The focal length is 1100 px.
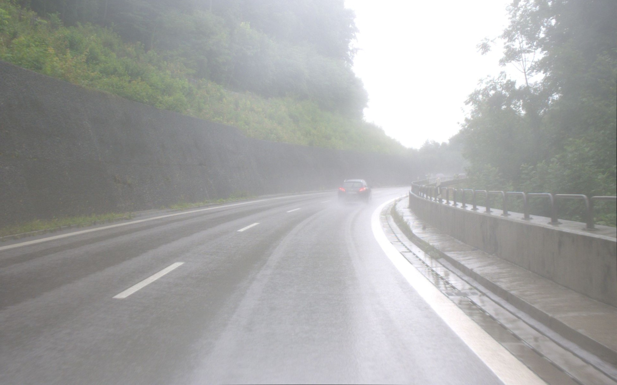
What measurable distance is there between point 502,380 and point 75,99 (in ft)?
107

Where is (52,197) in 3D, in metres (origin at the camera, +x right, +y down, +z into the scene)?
(-7.35, 0.25, 31.90)

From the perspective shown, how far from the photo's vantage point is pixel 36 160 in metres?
31.6

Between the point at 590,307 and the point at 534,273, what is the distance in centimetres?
403

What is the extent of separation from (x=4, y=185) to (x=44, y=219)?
2.27m

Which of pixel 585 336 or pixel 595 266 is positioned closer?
pixel 585 336

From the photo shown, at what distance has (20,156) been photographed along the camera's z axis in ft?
99.7

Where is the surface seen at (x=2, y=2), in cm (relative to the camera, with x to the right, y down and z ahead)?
(-1536, -934, 5553)

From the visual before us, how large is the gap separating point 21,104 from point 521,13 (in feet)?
68.9

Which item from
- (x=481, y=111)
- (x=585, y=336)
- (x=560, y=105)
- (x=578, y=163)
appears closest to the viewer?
(x=585, y=336)

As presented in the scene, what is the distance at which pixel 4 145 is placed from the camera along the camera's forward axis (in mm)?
29327

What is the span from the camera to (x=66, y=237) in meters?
26.8

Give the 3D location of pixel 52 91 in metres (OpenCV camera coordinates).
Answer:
(-8.35, -3.19, 36.22)

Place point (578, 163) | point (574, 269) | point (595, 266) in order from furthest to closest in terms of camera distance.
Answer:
point (578, 163), point (574, 269), point (595, 266)

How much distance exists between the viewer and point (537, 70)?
43.3m

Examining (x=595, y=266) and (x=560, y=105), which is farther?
(x=560, y=105)

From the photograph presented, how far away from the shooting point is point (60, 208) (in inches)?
1272

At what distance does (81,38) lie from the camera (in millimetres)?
67239

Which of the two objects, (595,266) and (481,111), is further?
(481,111)

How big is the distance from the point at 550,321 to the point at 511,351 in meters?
1.82

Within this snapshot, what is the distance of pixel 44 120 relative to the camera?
34119 millimetres

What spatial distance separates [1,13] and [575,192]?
3238 cm

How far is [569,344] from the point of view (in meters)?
9.77
